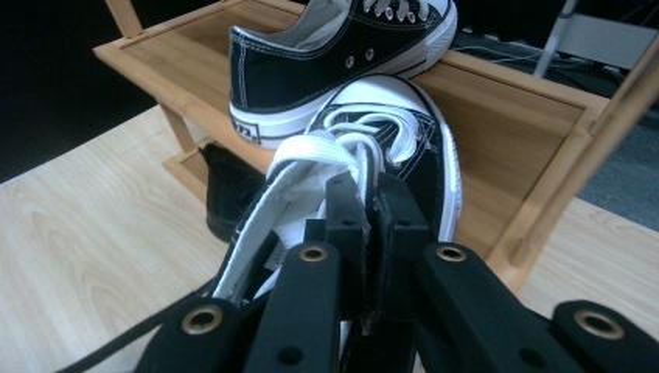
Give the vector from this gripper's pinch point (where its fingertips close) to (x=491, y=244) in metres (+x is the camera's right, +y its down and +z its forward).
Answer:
(0.082, 0.026, 0.076)

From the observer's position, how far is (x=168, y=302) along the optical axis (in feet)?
1.219

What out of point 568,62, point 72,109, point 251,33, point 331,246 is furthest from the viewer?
point 568,62

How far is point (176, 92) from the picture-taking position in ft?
1.000

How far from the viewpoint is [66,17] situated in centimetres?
99.1

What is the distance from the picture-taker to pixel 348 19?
0.233 m

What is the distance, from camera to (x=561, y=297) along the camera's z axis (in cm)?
35.3

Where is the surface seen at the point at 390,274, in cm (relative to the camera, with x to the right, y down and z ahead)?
(1.5, 2.1, 8.1)

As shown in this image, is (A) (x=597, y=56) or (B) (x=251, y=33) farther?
(A) (x=597, y=56)

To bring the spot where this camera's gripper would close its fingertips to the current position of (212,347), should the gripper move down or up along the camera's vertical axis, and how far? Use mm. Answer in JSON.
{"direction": "down", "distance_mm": 18}

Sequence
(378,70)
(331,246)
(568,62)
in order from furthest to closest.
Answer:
(568,62) > (378,70) > (331,246)

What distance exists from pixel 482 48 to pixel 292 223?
79.09 inches

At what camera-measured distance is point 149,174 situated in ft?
1.669

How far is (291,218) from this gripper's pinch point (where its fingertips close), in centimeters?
3.5

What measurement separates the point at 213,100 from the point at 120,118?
3.784 feet

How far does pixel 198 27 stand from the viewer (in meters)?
0.413

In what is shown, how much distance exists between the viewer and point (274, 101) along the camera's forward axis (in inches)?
8.68

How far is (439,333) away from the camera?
0.070 m

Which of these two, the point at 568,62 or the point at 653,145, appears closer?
the point at 653,145

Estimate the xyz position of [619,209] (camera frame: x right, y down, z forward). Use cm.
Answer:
(98.7, 7.9, 113.9)

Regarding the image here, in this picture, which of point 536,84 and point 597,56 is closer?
point 536,84

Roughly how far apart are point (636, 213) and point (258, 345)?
4.909 ft

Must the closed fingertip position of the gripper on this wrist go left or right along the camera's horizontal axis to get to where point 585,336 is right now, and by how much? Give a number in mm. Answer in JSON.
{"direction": "right", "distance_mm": 31}

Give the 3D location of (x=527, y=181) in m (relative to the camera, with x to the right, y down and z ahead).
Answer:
(0.129, -0.003, 0.219)

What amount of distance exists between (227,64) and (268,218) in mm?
269

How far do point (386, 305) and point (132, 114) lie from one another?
4.652 feet

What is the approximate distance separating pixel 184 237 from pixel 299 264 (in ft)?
1.327
